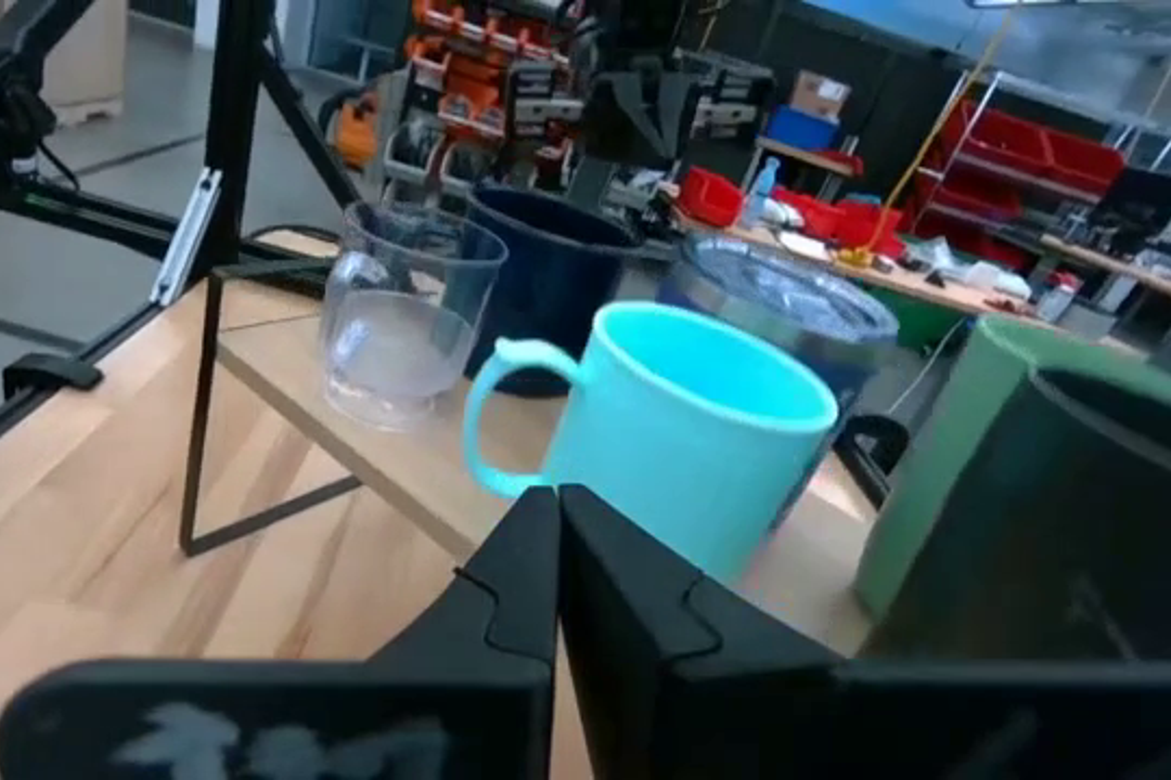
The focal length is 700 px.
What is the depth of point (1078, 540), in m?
0.16
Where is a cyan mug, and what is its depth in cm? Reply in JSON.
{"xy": [699, 434], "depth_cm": 20.8}
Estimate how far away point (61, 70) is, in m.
3.61
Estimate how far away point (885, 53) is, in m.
4.39
